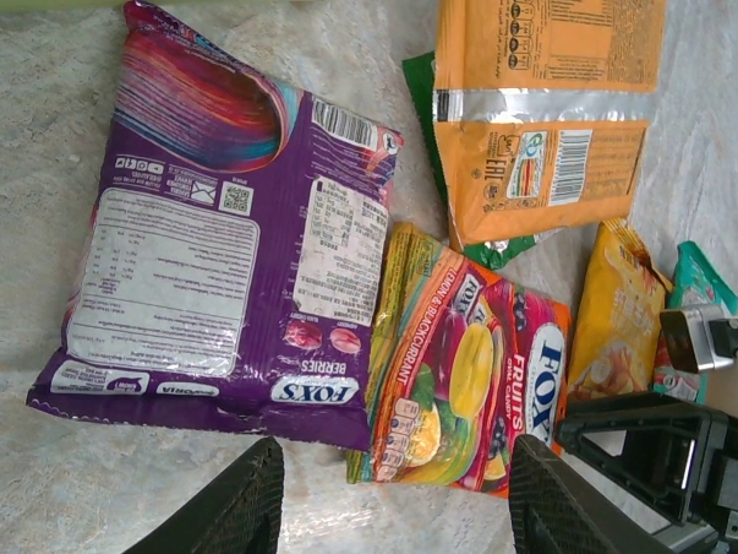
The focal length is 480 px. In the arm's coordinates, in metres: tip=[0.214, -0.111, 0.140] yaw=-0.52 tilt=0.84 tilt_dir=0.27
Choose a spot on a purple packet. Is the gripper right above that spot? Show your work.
Purple packet: pixel (220, 245)
Where the gripper would land: (218, 403)
Error right in the image ≈ -0.002 m
Error up in the image ≈ 0.060 m
Image right, in the arm's axes = (cos(yaw), sin(yaw)) = (cos(-0.52), sin(-0.52)) = (0.868, -0.497)
Image up, in the arm's axes = (-sin(yaw), cos(yaw)) = (0.497, 0.868)
Move = error right * image right + error up * image up = -0.002 * (0.868, -0.497) + 0.060 * (0.497, 0.868) = (0.028, 0.053) m
Target = tip + move = (0.214, -0.111) + (0.028, 0.053) = (0.242, -0.058) m
Length of the move = sqrt(0.028^2 + 0.053^2) = 0.060 m
Lined up (within 0.02 m)? 0.060 >= 0.02, so no
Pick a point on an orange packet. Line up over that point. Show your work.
Orange packet: pixel (551, 110)
Where the gripper would land: (218, 403)
Error right in the image ≈ 0.167 m
Error up in the image ≈ 0.149 m
Image right, in the arm's axes = (cos(yaw), sin(yaw)) = (cos(-0.52), sin(-0.52)) = (0.868, -0.497)
Image up, in the arm's axes = (-sin(yaw), cos(yaw)) = (0.497, 0.868)
Move = error right * image right + error up * image up = 0.167 * (0.868, -0.497) + 0.149 * (0.497, 0.868) = (0.219, 0.046) m
Target = tip + move = (0.214, -0.111) + (0.219, 0.046) = (0.433, -0.065) m
Length of the move = sqrt(0.219^2 + 0.046^2) = 0.224 m
Lined up before moving (within 0.02 m)? 0.224 >= 0.02, so no
